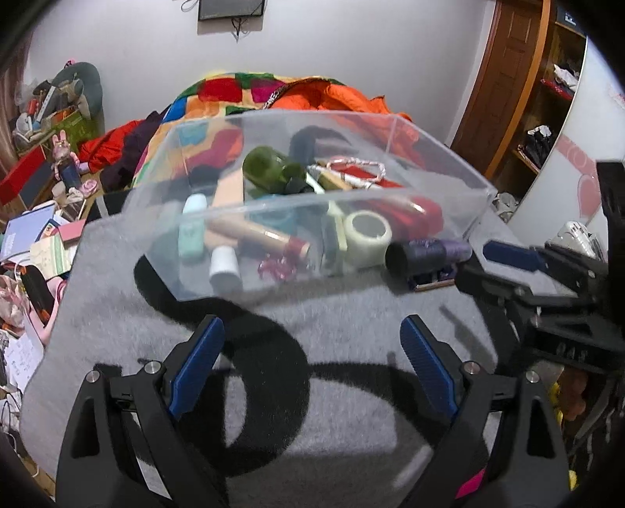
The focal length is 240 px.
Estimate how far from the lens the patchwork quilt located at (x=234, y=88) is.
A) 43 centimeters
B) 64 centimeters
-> B) 64 centimeters
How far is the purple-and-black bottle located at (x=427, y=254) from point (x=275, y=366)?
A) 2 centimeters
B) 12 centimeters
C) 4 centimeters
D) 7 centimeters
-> B) 12 centimeters
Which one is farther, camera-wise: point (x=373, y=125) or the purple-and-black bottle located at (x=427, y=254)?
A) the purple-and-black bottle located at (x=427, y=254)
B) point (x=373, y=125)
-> B) point (x=373, y=125)
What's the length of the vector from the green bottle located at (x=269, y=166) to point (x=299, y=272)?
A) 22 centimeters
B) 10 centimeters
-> B) 10 centimeters
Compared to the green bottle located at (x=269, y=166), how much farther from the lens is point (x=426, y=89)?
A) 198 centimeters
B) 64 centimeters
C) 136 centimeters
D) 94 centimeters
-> C) 136 centimeters
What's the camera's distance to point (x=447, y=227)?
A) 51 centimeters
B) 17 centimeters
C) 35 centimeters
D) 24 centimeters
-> B) 17 centimeters
